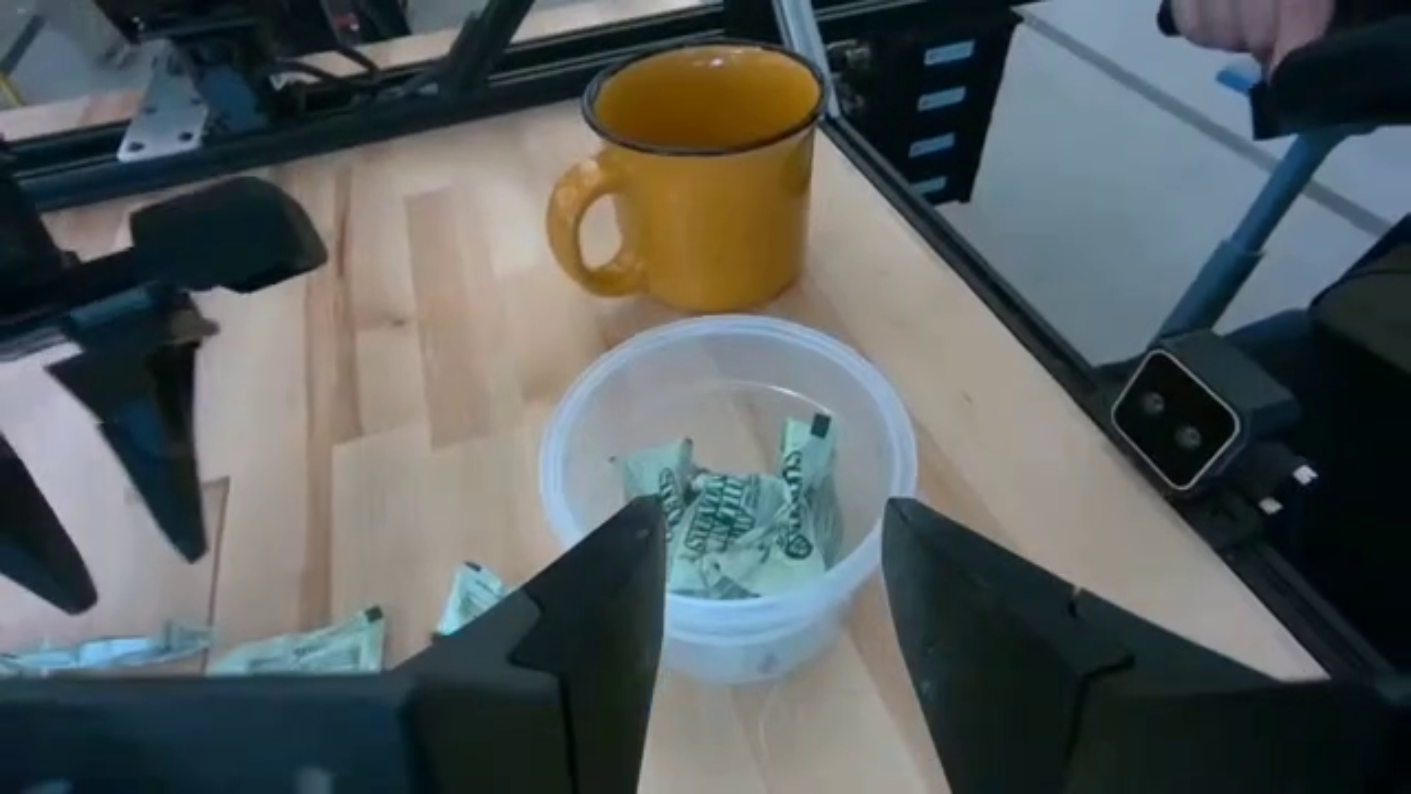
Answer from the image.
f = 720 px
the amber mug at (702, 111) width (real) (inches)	4
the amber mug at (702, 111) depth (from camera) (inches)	14
